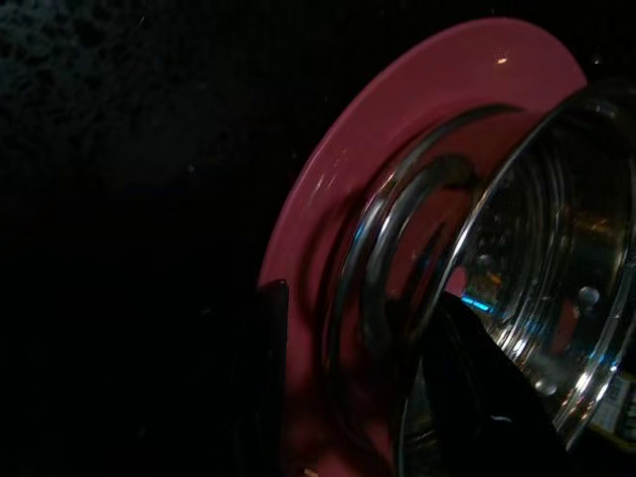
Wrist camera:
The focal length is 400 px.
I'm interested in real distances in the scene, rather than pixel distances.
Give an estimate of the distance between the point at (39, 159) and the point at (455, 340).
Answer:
roughly 0.096 metres
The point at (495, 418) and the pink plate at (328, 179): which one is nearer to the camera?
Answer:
the point at (495, 418)
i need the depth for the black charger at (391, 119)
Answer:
no black charger visible
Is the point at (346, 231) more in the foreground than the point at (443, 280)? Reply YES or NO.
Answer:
NO
